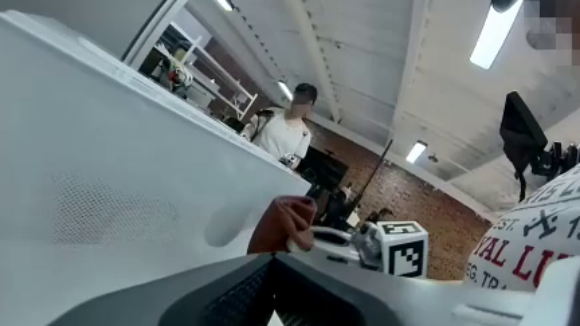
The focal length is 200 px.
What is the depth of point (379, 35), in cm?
208.1
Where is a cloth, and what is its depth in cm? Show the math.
Pixel: (289, 216)
Opposite edges: (257, 224), (310, 224)
Apparent size = 310 - 257 = 53 px
Physical size ≈ 7.3 cm
Depth = focal length × physical size / apparent size = 200 × 7.3 / 53 = 27.5 cm
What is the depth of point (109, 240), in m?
0.116
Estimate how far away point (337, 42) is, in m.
2.684
